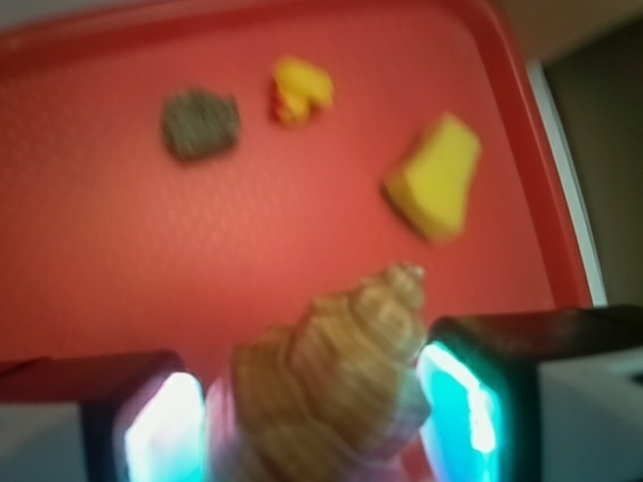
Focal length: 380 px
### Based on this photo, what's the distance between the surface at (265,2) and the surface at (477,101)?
~145 millimeters

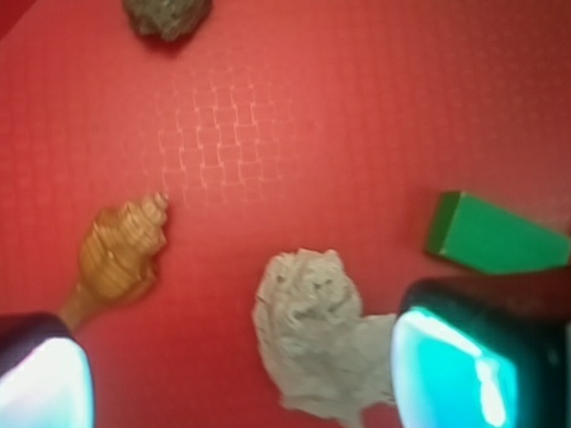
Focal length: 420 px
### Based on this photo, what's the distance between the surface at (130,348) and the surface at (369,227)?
~120 millimeters

